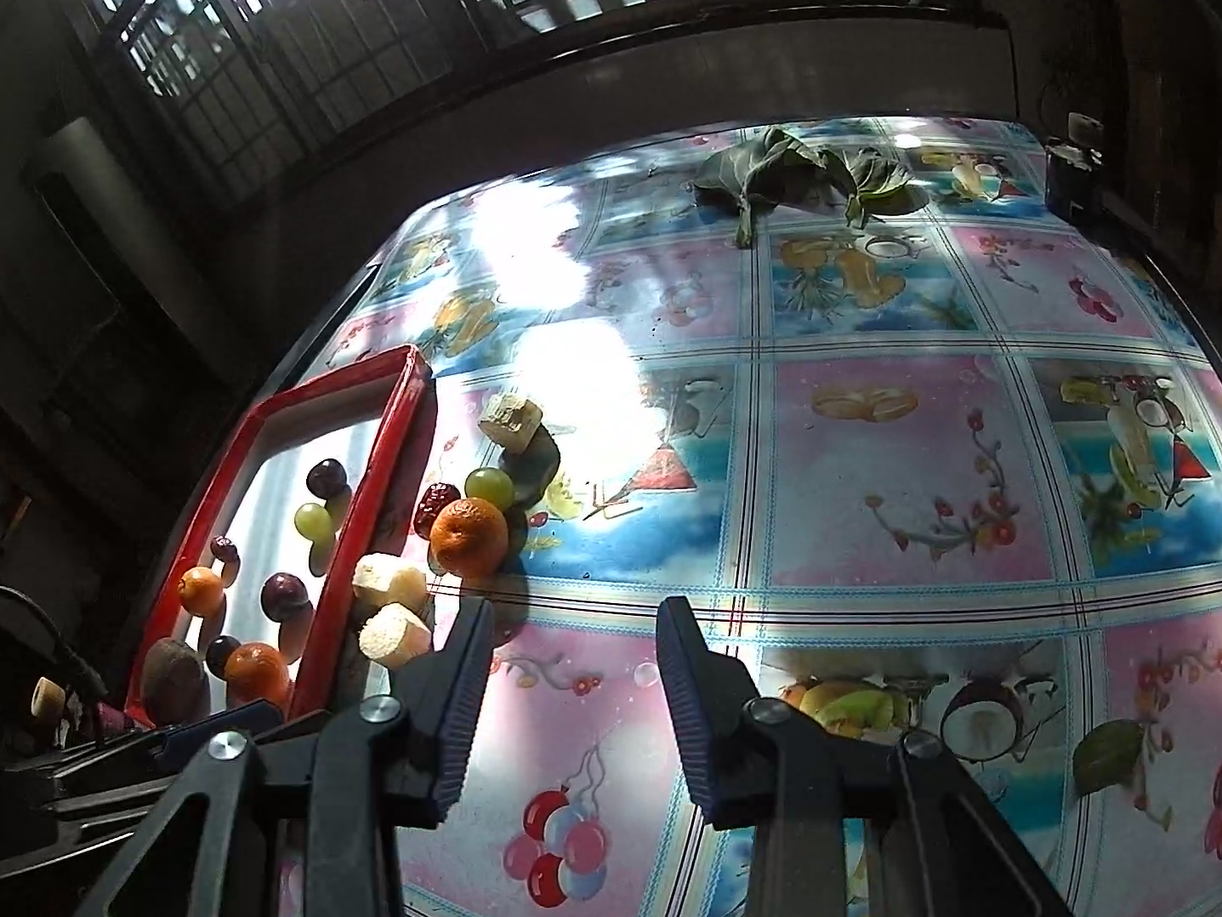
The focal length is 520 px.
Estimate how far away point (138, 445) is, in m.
1.286
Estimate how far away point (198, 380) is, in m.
1.537
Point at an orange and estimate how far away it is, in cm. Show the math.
Pixel: (471, 529)
Endpoints: (452, 572), (488, 502)
Span in the image = √((488 - 452)² + (572 - 502)²) = 79 px
True span ≈ 3.5 cm
Distance from the camera = focal length · true span / span in the image = 520 · 3.5 / 79 = 23.0 cm
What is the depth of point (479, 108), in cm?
106.8
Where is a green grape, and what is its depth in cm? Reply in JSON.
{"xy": [485, 483], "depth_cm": 25.0}
